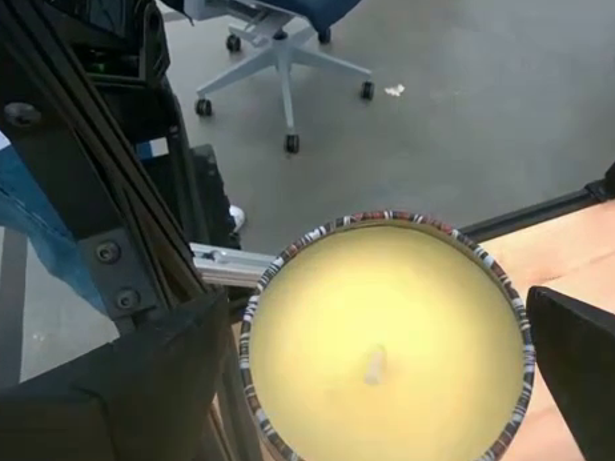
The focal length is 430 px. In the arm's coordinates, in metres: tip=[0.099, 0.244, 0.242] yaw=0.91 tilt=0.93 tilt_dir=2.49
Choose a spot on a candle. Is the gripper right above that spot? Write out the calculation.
Candle: at (377, 339)
Where the gripper would land: (382, 305)
Gap right in the picture: about -0.003 m
Gap up in the picture: about -0.012 m
Picture right, in the arm's axes = (cos(yaw), sin(yaw)) = (cos(0.91), sin(0.91)) = (0.614, 0.790)
Picture up, in the arm's axes = (-sin(yaw), cos(yaw)) = (-0.790, 0.614)
Move = gap right * picture right + gap up * picture up = -0.003 * (0.614, 0.790) + (-0.012) * (-0.790, 0.614) = (0.008, -0.010) m
Goal = tip + move = (0.099, 0.244) + (0.008, -0.010) = (0.107, 0.234) m
Length of the move = sqrt(0.008^2 + (-0.010)^2) = 0.013 m
Lined up (within 0.02 m)? 0.013 < 0.02, so yes
